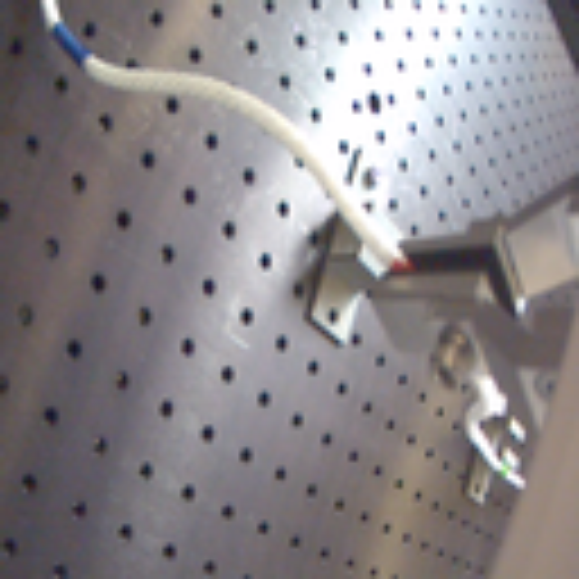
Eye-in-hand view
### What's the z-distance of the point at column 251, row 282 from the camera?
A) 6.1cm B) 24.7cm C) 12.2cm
B

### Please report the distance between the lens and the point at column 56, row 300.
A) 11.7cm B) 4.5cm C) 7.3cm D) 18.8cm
D

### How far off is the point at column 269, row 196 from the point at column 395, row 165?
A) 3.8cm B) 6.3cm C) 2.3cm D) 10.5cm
D

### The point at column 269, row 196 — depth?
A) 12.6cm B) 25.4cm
B

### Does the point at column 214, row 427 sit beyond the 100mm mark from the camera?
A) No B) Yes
B

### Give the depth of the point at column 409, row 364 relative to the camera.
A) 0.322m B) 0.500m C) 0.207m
A

